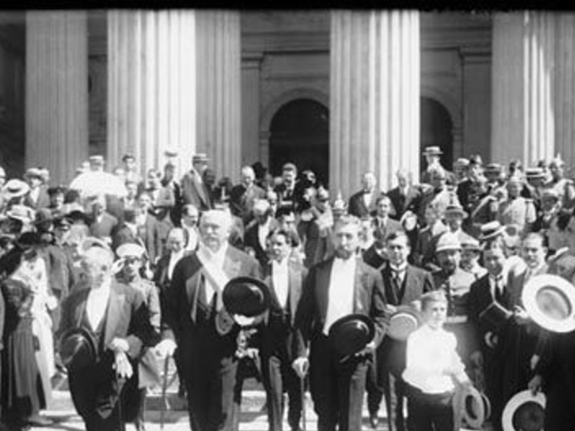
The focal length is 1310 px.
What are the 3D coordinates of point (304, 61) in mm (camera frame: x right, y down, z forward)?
(345, -3166, 26881)

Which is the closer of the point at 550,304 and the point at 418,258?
the point at 550,304

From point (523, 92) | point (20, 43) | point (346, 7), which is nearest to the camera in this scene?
point (346, 7)

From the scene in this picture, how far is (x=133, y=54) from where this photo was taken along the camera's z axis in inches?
691

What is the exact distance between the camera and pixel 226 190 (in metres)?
16.4

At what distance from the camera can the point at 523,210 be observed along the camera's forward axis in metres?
13.0

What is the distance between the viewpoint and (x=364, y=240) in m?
11.7

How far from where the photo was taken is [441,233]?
471 inches

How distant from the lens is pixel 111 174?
54.1ft

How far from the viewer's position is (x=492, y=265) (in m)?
9.77

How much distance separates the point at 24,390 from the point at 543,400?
13.8 feet

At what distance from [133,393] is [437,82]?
17597 millimetres

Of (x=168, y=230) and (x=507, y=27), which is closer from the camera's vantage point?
(x=168, y=230)

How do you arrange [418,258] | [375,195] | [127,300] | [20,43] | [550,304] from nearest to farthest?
1. [550,304]
2. [127,300]
3. [418,258]
4. [375,195]
5. [20,43]

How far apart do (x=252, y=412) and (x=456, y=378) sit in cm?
305

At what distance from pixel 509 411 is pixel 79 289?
3258 mm

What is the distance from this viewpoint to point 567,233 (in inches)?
310

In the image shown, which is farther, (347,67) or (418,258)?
(347,67)

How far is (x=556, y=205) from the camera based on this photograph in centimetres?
1306

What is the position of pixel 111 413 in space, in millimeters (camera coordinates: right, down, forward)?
(-1252, 1412, 9398)

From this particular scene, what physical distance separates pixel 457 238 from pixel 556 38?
831cm

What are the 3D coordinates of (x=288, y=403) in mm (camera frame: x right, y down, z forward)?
(7, 1565, 10914)

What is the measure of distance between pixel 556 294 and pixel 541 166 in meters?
8.82
